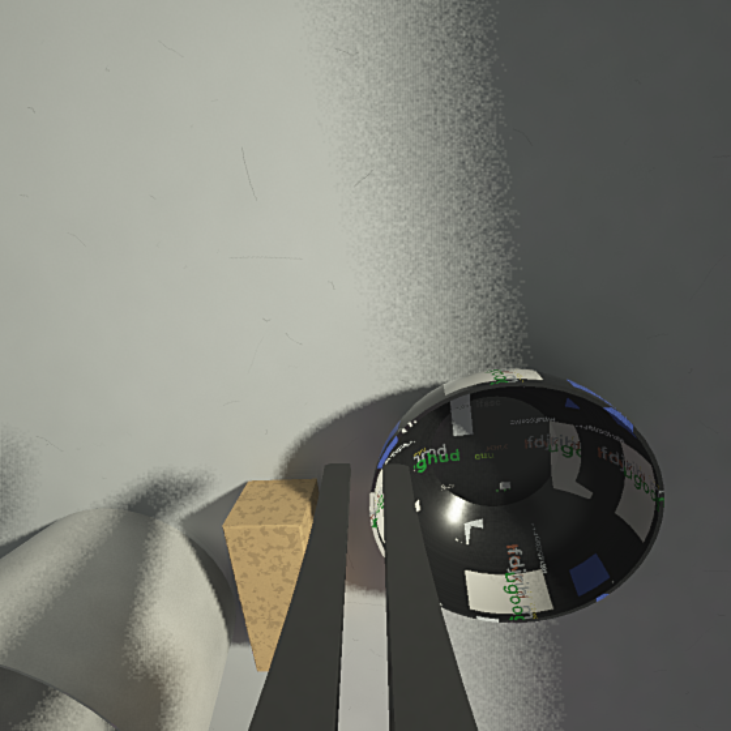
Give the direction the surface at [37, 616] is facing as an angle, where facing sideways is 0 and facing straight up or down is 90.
roughly 7 deg
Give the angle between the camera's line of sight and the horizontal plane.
roughly 70 deg
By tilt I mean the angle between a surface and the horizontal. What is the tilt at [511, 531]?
roughly 46 deg
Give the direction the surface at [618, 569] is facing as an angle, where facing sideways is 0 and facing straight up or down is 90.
roughly 2 deg
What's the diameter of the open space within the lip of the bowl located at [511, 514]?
roughly 99 mm
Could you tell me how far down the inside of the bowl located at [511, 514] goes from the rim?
roughly 42 mm
